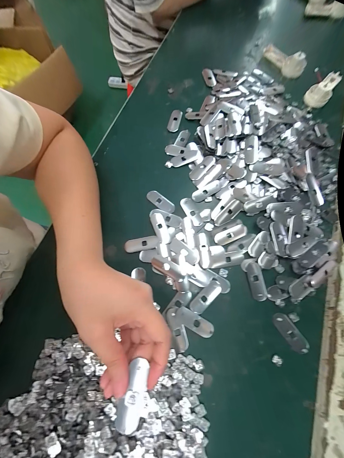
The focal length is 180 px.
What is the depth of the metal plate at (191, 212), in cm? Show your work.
Edges: (184, 198), (200, 226)
Physical size ≈ 5.0 cm
Apparent size = √((200 - 184)² + (226 - 198)²) = 32 px
Depth = focal length × physical size / apparent size = 180 × 5.0 / 32 = 28.1 cm
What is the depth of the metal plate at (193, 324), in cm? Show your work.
Edges: (176, 311), (213, 334)
Physical size ≈ 5.4 cm
Apparent size = √((213 - 176)² + (334 - 311)²) = 44 px
Depth = focal length × physical size / apparent size = 180 × 5.4 / 44 = 22.1 cm
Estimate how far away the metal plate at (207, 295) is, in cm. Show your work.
Edges: (218, 283), (192, 311)
Physical size ≈ 5.1 cm
Apparent size = √((218 - 192)² + (311 - 283)²) = 38 px
Depth = focal length × physical size / apparent size = 180 × 5.1 / 38 = 24.2 cm
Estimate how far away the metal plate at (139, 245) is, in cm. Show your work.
Edges: (124, 247), (158, 241)
Physical size ≈ 5.1 cm
Apparent size = √((158 - 124)² + (247 - 241)²) = 35 px
Depth = focal length × physical size / apparent size = 180 × 5.1 / 35 = 26.2 cm
